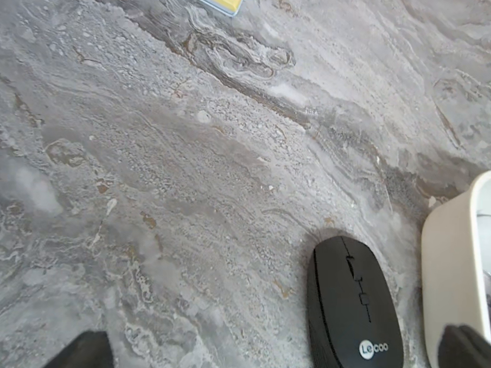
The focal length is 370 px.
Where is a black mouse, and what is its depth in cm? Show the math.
Location: (351, 312)
Edges: (309, 330), (396, 317)
Span in pixels = sqrt((396 - 309)**2 + (330 - 317)**2) = 88 px
Physical span ~ 5.7 cm
Distance from the camera = focal length * physical span / span in pixels = 370 * 5.7 / 88 = 24.0 cm
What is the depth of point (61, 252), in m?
0.201
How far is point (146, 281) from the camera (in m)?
0.211
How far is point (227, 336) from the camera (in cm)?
21.6
